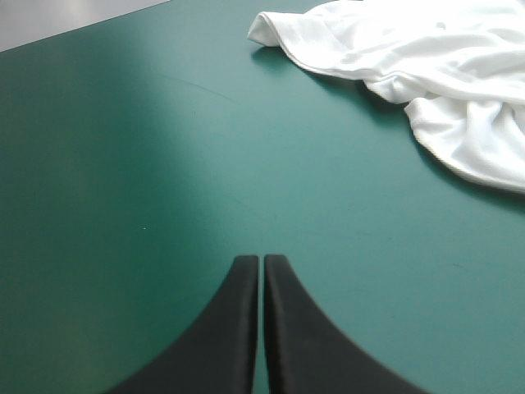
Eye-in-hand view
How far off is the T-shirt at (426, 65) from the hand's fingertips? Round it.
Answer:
29 cm
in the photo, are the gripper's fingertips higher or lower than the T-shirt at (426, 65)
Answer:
lower
